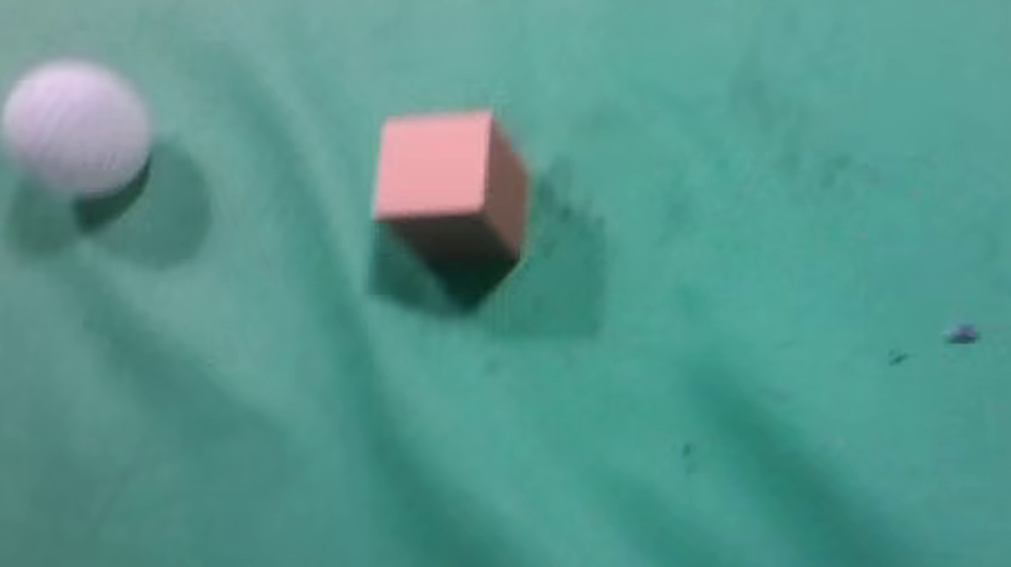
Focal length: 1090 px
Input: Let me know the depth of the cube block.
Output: approx. 28.2 cm
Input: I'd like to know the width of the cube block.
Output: approx. 4.1 cm
